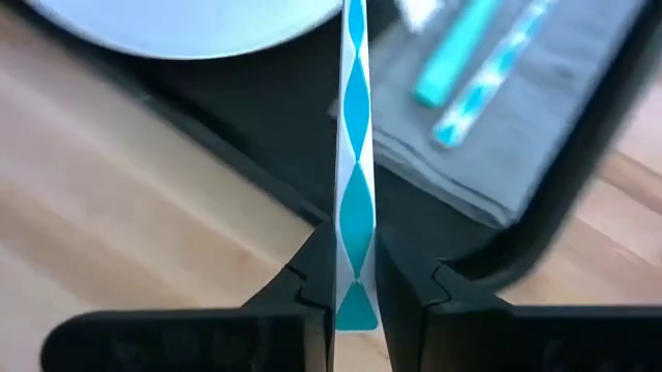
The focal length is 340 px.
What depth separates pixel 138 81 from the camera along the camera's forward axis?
0.690ft

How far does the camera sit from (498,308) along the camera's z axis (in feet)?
0.132

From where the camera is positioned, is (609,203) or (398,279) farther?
(609,203)

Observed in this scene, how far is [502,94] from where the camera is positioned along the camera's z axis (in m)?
0.209

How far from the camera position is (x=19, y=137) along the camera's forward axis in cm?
21.6

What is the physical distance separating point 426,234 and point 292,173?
9.5cm

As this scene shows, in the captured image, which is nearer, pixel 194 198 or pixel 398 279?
pixel 398 279

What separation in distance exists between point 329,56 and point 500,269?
0.171m

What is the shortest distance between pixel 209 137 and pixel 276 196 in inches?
2.22

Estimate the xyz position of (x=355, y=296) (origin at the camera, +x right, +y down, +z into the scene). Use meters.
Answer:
(0.007, 0.031, 0.094)

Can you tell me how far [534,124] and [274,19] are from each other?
173 mm

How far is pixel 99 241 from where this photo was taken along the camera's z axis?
21.4cm

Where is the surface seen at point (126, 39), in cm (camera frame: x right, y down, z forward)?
(-11.6, -8.3, 19.2)

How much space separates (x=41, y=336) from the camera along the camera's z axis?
0.208 m

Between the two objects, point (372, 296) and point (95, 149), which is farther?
point (95, 149)

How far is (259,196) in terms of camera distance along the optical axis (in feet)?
0.726

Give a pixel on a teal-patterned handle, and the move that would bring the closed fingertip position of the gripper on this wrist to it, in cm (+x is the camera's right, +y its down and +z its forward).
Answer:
(355, 145), offset (-0.2, -3.1, 0.1)

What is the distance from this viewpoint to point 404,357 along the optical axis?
0.074 m
